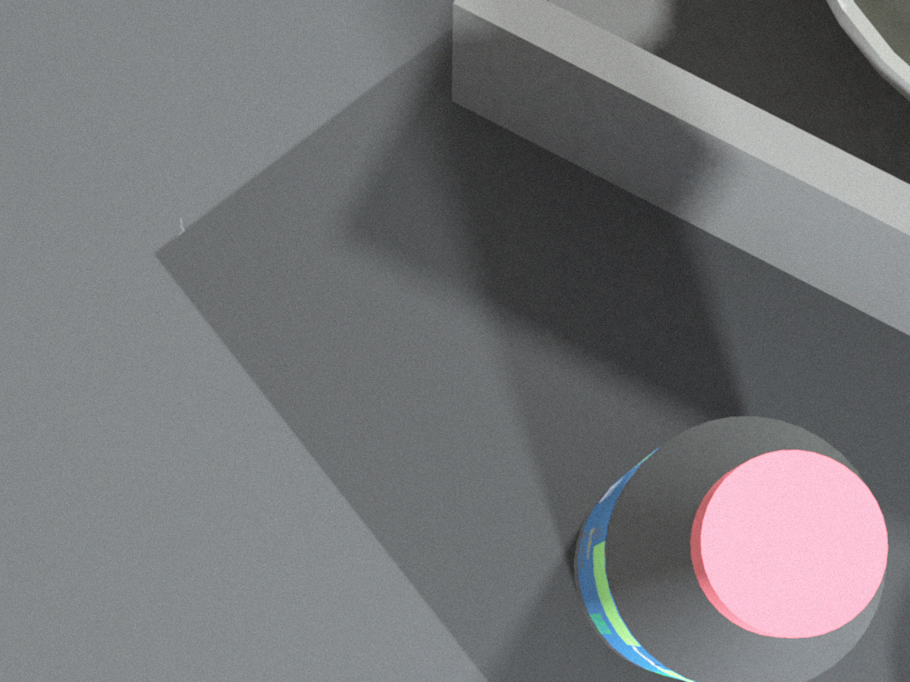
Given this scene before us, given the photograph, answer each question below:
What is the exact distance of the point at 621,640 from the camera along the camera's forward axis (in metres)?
0.395

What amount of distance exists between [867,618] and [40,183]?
0.759 feet

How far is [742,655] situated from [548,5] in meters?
0.143

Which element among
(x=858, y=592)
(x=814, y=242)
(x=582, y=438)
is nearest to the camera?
(x=858, y=592)

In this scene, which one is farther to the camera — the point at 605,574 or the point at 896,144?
the point at 896,144

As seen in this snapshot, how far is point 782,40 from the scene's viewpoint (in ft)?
1.532

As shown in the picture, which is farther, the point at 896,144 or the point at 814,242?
the point at 896,144

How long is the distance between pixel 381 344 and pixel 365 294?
13 millimetres

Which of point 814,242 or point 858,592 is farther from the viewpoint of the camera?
point 814,242

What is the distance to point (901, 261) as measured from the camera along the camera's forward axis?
0.407m

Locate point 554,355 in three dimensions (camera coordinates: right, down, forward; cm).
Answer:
(2.4, 0.4, 45.8)

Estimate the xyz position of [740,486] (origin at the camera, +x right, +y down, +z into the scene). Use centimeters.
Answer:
(4.6, 2.3, 30.5)

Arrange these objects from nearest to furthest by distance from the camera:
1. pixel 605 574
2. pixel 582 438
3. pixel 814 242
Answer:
pixel 605 574
pixel 814 242
pixel 582 438

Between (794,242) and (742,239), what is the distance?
0.072 feet

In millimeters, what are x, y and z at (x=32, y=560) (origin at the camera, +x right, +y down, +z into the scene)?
(-100, 52, 451)

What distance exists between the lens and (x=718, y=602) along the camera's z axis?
30.7 cm

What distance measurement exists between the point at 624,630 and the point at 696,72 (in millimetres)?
158

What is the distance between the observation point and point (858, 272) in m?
0.430

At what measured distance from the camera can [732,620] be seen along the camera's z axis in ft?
1.027

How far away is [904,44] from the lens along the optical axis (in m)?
0.448

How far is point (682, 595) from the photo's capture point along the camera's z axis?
0.328m

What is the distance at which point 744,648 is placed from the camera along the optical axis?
0.328m

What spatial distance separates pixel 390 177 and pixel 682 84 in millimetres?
97
